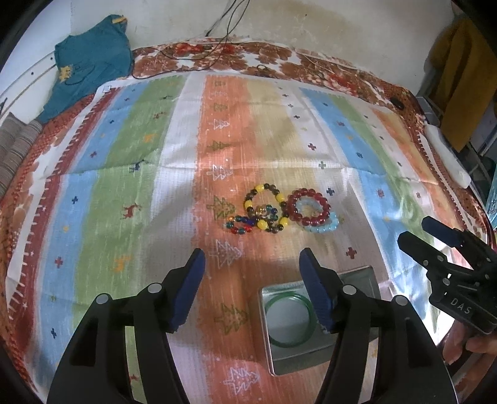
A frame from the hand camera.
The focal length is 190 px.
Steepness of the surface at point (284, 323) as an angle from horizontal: 1°
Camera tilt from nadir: 33°
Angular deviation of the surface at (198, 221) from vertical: 90°
